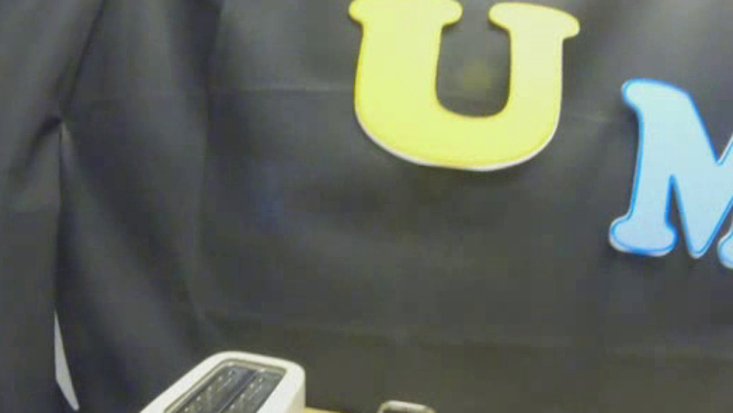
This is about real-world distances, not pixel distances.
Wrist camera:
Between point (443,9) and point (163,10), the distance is 504 millimeters.
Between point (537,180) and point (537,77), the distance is 181 millimeters.
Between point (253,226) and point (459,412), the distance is 490 millimeters.
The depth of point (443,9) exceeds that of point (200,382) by 198 millimeters.
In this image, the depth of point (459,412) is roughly 661 millimeters.
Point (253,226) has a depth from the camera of 705 millimeters.
